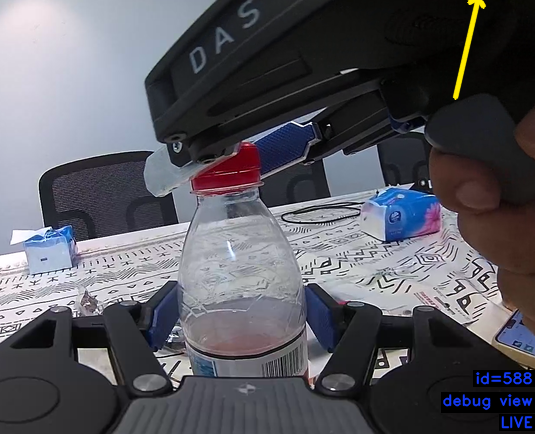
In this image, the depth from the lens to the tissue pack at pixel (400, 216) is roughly 542 mm.
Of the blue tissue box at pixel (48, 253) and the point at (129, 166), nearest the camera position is the blue tissue box at pixel (48, 253).
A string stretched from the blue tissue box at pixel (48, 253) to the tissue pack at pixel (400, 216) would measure 643 mm.
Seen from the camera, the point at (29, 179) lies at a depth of 1186 mm.
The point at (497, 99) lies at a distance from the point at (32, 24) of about 1774 mm.
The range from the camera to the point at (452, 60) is 68 mm.
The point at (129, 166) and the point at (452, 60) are 1072 mm apart.
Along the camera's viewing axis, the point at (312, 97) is 89 mm out.
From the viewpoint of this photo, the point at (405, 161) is 1418 mm away.
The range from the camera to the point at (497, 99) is 66 mm.
